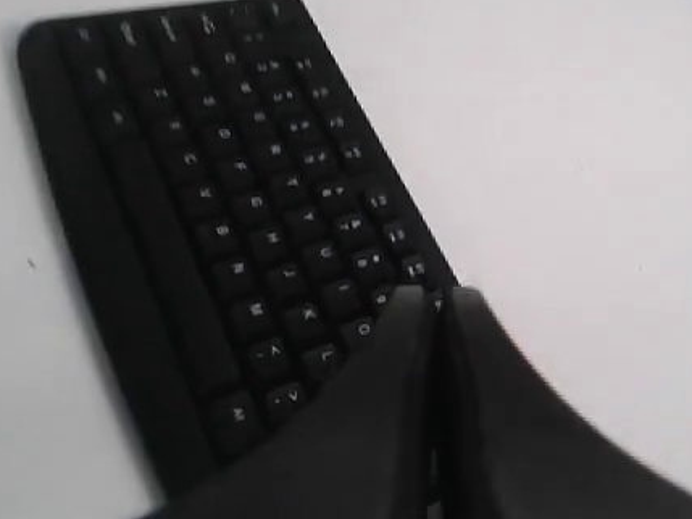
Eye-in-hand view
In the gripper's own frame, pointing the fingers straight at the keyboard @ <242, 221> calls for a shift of 3.1 inches left and 2.7 inches down.
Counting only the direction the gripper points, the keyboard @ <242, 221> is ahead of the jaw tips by 8.3 inches.
